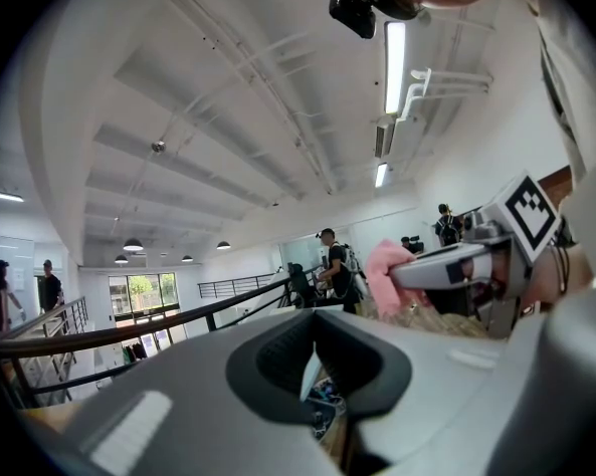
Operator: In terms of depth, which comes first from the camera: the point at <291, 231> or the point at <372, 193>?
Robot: point at <372, 193>
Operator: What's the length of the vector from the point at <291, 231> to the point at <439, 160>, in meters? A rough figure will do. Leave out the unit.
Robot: 5.2
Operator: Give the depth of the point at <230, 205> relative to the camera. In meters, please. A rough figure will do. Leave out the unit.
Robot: 5.5
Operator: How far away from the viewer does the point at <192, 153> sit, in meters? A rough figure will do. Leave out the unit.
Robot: 2.7
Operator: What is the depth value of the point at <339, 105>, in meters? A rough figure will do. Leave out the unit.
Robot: 2.0
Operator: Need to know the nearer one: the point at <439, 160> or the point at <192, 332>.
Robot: point at <439, 160>
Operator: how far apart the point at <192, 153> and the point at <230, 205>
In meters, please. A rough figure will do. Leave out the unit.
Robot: 2.9
